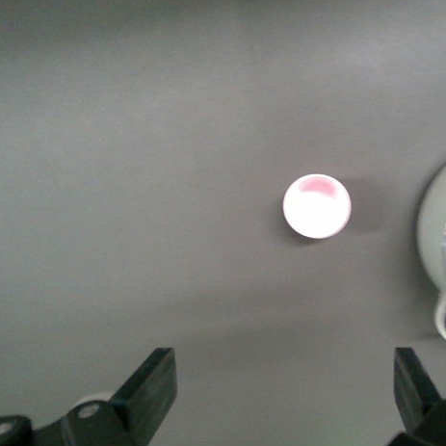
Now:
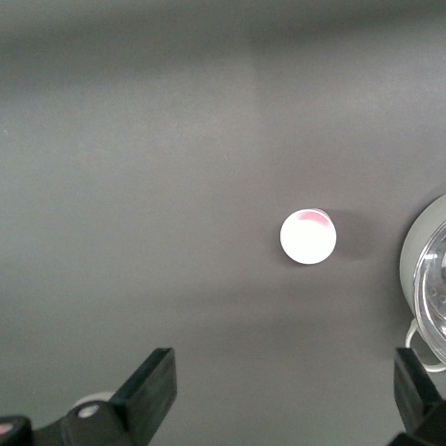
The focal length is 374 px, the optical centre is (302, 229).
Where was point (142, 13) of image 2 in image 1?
out of view
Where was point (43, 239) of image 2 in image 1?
[1, 237]
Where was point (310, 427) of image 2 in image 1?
[327, 424]
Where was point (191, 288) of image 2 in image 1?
[182, 281]
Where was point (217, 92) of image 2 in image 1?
[197, 51]
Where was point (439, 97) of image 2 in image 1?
out of view
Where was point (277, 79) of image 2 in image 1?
[267, 31]
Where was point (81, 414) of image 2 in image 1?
on the gripper
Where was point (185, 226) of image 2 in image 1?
[170, 210]
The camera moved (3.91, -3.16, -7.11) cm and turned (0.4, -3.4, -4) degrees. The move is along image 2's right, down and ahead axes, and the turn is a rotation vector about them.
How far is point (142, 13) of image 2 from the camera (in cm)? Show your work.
Match in image 1: out of view, so can't triangulate
Estimated depth ≈ 56.7 cm
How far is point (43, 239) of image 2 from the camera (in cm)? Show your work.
Match in image 1: (1, 237)
Lens distortion: small
Without the rotation = (1, 237) rotated by (-0.4, 3.4, 4) degrees = (36, 220)
Disparity in y = 220 − 239 = -19 px
Pixels from centre = 220 − 229 = -9 px
Depth = (focal length × move down − pixels from centre × move ahead) / disparity = (374 × (-3.16) − (-9) × (-7.11)) / (-19) = (-1181.84 − 63.99) / (-19) = -1245.83 / (-19) = 65.6 cm
